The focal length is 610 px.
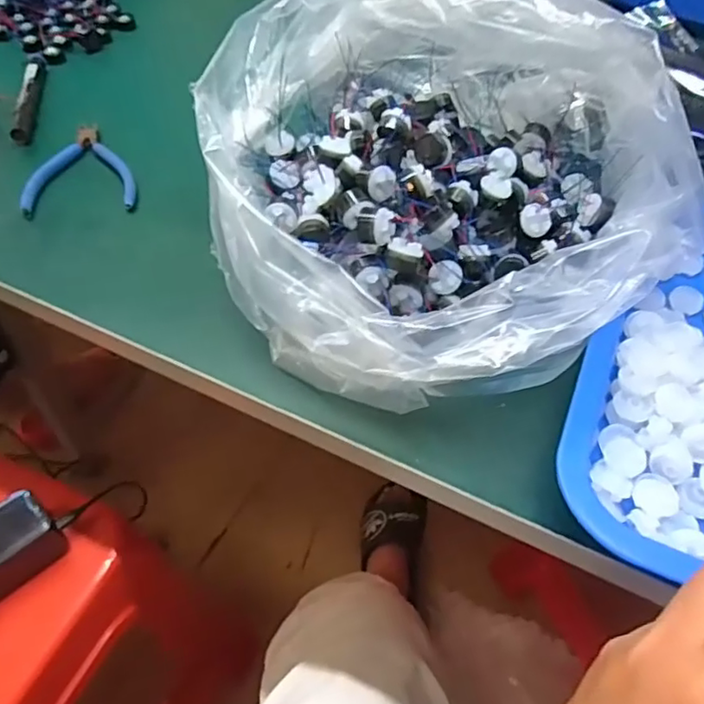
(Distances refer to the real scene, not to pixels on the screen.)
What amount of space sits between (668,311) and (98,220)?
16.58 inches

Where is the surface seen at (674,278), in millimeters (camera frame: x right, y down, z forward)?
(235, -54, 439)

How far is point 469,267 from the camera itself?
1.296ft

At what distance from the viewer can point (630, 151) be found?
1.236ft

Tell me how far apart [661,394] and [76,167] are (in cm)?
45.5

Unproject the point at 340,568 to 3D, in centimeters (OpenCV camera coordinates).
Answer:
(-1.9, 36.7, 103.5)

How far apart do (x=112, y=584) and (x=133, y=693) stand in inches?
19.19

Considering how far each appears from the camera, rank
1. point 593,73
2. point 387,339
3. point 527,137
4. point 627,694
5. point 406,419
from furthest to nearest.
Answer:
point 527,137 > point 593,73 > point 406,419 > point 387,339 > point 627,694

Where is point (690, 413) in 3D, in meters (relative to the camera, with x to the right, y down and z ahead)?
(0.187, 0.034, 0.331)

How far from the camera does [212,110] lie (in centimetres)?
38.4

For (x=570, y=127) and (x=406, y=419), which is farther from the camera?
(x=570, y=127)

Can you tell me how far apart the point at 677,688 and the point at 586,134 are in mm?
412

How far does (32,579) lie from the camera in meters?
0.550

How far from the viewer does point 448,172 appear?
41.1cm

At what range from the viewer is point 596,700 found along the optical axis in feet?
0.645

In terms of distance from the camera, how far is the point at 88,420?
118.0cm

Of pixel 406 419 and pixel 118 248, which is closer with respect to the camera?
pixel 406 419

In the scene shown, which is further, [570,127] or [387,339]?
[570,127]

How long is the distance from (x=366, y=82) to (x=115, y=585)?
51.1cm

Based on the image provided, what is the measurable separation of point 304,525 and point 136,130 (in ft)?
2.367

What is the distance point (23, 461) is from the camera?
63.8 cm

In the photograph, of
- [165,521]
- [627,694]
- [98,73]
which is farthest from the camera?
[165,521]

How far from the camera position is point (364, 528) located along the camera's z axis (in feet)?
3.441
